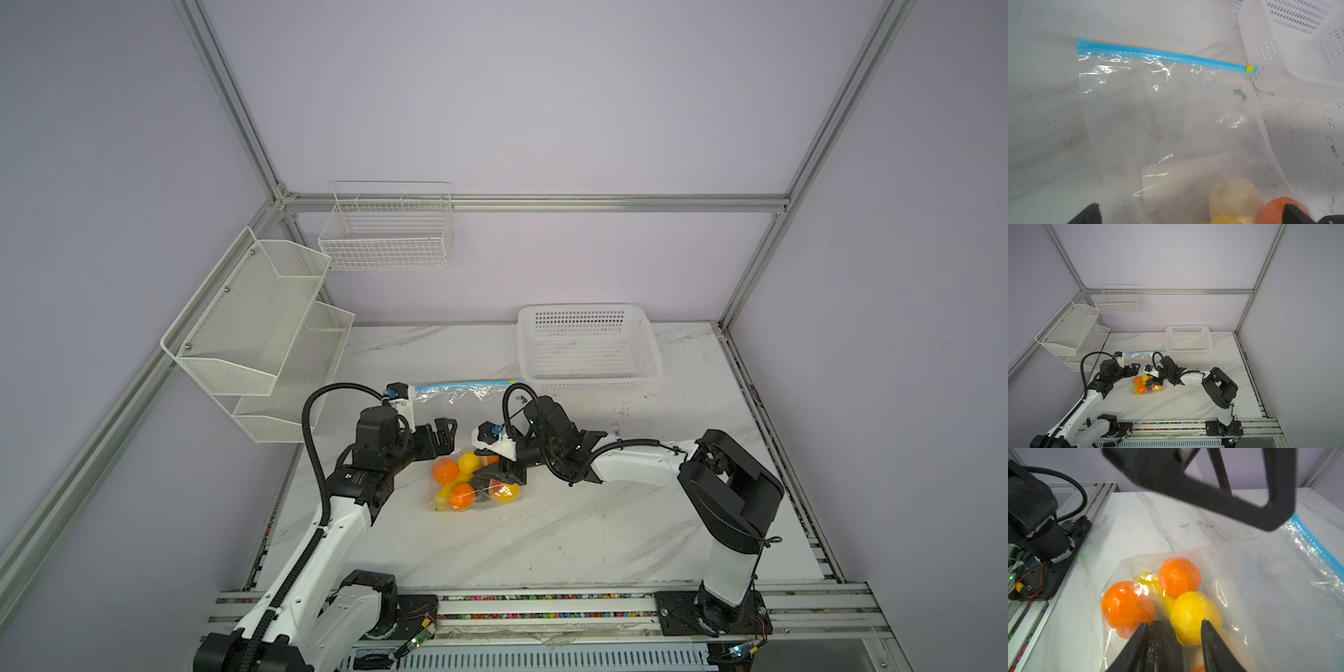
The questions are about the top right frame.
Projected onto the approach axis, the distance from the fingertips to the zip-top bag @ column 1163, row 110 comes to 19 centimeters.
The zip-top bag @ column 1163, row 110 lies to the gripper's left.
